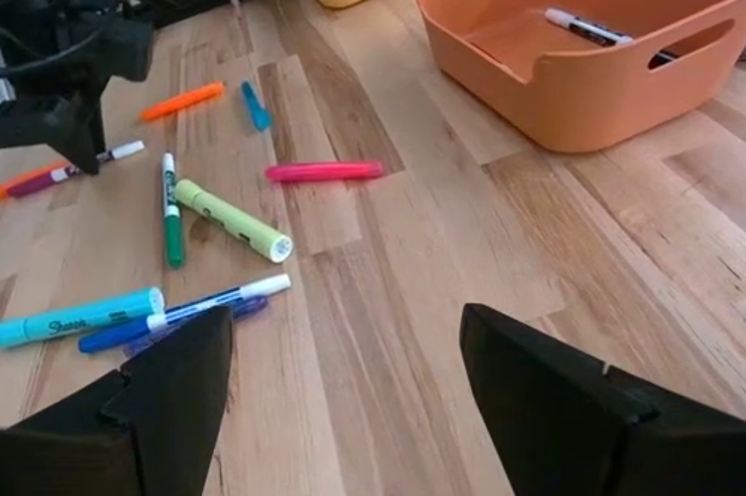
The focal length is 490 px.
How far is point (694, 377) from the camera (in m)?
0.202
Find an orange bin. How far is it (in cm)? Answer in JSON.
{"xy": [582, 93], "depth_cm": 25.6}
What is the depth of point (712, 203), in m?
0.254
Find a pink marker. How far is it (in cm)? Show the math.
Location: (308, 172)
Edges: (266, 173), (383, 170)
Span in pixels = √((383 - 266)² + (173 - 170)²) = 117 px
Actual span ≈ 8.7 cm
Depth = focal length × actual span / span in pixels = 490 × 8.7 / 117 = 36.4 cm
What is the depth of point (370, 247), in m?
0.300
